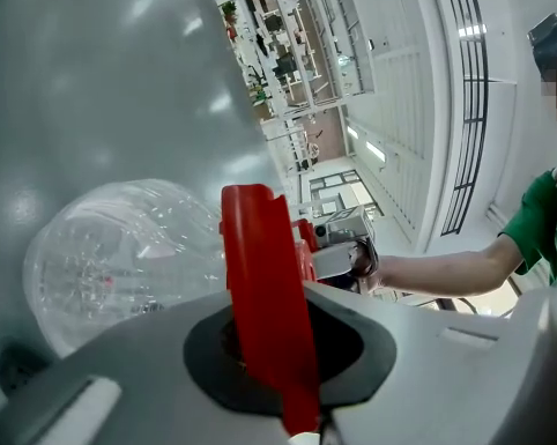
[request] Report the depth value at the point at x=373, y=208. Report lengths in m. A rough figure will do.
[reply] 5.3
[request] The point at x=392, y=71 is how far from the camera? Report lengths in m. A rough figure will do.
[reply] 2.3
[request] how much further is the point at x=369, y=72 than the point at x=355, y=224 from the cam
Report lengths in m. A rough figure will do.
[reply] 1.3
[request] Can you tell how far the point at x=247, y=155 is from the camera? Report lengths in m. A rough figure will do.
[reply] 1.5
